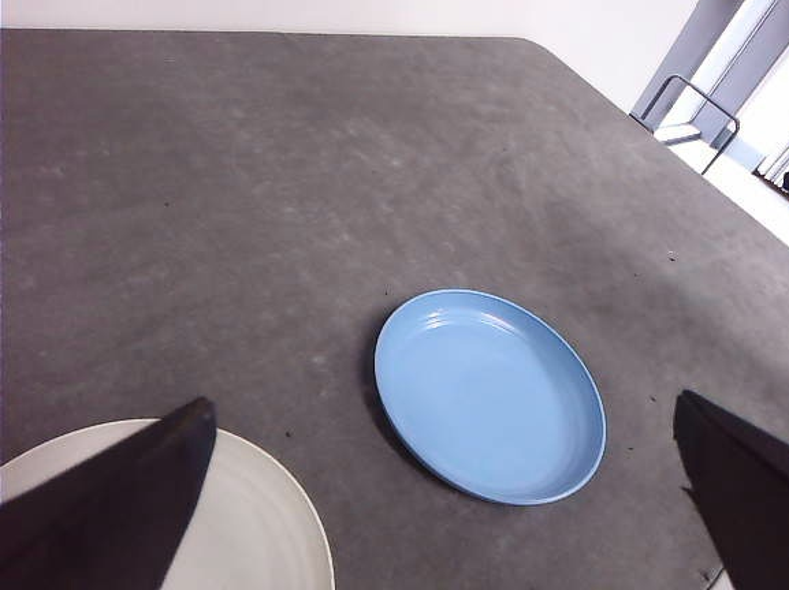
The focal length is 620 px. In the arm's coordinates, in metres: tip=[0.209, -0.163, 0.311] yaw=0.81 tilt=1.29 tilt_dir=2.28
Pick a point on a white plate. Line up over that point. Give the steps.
White plate: pixel (275, 536)
Going straight down, the gripper lands: below the image
Gap right in the image ≈ -0.017 m
Gap up in the image ≈ 0.115 m
Image right, in the arm's axes = (cos(yaw), sin(yaw)) = (cos(0.81), sin(0.81)) = (0.689, 0.724)
Image up, in the arm's axes = (-sin(yaw), cos(yaw)) = (-0.724, 0.689)
Move = gap right × image right + gap up × image up = -0.017 × (0.689, 0.724) + 0.115 × (-0.724, 0.689) = (-0.095, 0.067) m
Goal = tip + move = (0.209, -0.163) + (-0.095, 0.067) = (0.114, -0.096) m
Distance to move = √((-0.095)² + 0.067²) = 0.116 m
Lined up before the move (within 0.02 m)? 0.116 ≥ 0.02, so no
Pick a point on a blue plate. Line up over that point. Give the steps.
Blue plate: pixel (491, 392)
Going straight down, the gripper lands: below the image
Gap right in the image ≈ 0.127 m
Gap up in the image ≈ 0.260 m
Image right, in the arm's axes = (cos(yaw), sin(yaw)) = (cos(0.81), sin(0.81)) = (0.689, 0.724)
Image up, in the arm's axes = (-sin(yaw), cos(yaw)) = (-0.724, 0.689)
Move = gap right × image right + gap up × image up = 0.127 × (0.689, 0.724) + 0.260 × (-0.724, 0.689) = (-0.101, 0.271) m
Goal = tip + move = (0.209, -0.163) + (-0.101, 0.271) = (0.108, 0.108) m
Distance to move = √((-0.101)² + 0.271²) = 0.289 m
Lined up before the move (within 0.02 m)? 0.289 ≥ 0.02, so no
